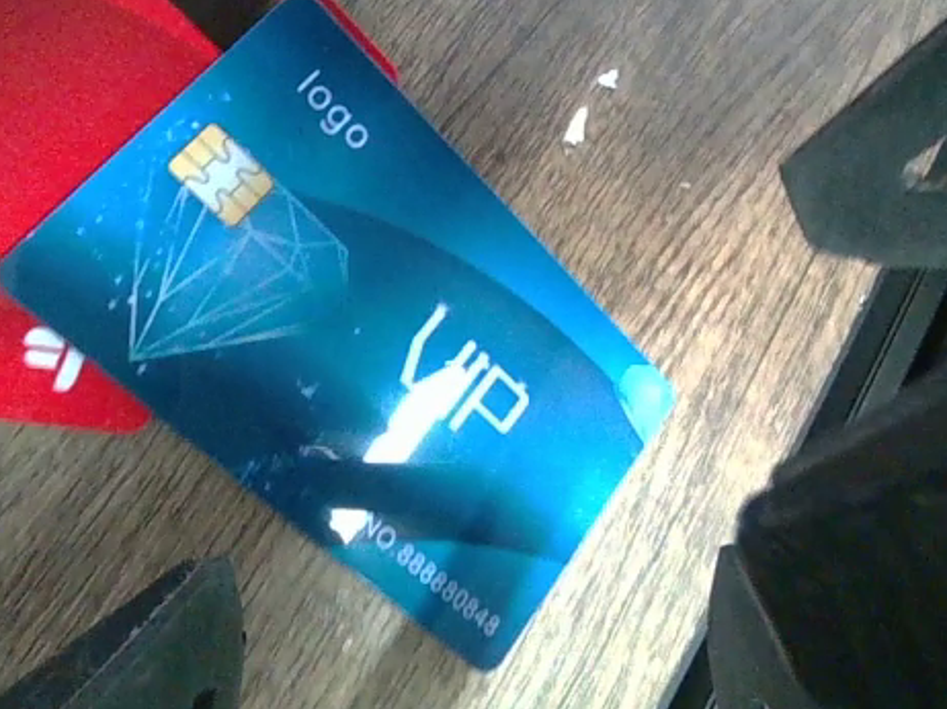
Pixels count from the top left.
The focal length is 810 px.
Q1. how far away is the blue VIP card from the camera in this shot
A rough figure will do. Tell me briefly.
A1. I'd say 105 mm.

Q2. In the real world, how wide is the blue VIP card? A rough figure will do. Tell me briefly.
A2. roughly 53 mm

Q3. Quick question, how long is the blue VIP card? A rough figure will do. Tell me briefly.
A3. Maybe 85 mm.

